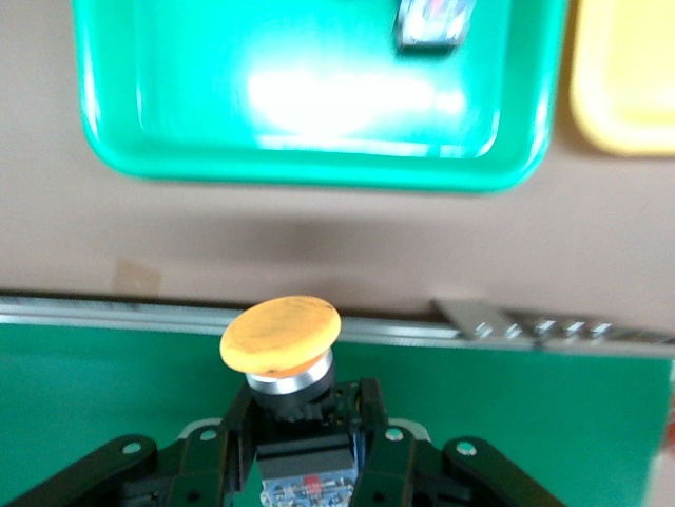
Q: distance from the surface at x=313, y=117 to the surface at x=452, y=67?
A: Approximately 8.6 cm.
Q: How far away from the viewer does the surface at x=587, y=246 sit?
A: 25.8 cm.
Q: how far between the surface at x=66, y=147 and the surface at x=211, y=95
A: ~9.5 cm
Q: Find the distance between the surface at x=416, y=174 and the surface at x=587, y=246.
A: Looks like 12.7 cm.
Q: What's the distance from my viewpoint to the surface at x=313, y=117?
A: 24.0 cm, roughly.
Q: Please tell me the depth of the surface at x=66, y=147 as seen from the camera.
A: Close to 24.5 cm.
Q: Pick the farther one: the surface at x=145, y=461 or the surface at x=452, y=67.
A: The farther one is the surface at x=452, y=67.
